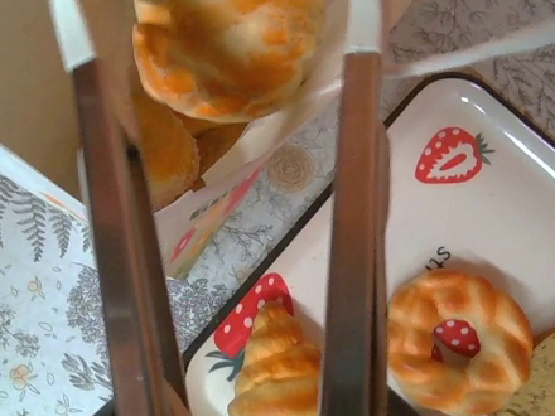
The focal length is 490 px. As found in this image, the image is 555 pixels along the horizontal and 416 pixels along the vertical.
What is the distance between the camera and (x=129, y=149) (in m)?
0.093

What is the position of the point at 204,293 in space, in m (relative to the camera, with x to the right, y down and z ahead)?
(-0.056, 0.065, 0.370)

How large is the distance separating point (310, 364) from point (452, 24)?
0.312 metres

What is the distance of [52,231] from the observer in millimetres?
365

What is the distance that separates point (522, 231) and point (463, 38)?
171 mm

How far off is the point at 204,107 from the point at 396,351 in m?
0.268

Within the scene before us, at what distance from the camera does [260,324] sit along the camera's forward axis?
1.128ft

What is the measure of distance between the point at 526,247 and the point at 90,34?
1.296ft

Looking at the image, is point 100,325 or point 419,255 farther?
point 419,255

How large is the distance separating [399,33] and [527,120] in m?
0.127

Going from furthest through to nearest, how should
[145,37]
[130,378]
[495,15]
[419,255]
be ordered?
[495,15], [419,255], [145,37], [130,378]

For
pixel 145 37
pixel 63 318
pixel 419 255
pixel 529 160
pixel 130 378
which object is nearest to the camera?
pixel 130 378

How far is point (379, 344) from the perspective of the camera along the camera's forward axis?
0.264 ft

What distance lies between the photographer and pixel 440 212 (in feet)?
1.320

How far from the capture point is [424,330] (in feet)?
1.173

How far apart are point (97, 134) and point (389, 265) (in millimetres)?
327

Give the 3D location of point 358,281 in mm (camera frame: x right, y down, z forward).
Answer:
(13, 12, 80)

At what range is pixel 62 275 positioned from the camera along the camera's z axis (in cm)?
35.9

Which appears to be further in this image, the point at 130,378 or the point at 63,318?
the point at 63,318

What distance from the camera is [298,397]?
1.018ft

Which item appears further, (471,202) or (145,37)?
(471,202)

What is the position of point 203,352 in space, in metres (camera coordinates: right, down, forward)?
(-0.054, 0.106, 0.351)

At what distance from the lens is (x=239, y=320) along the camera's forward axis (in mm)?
360
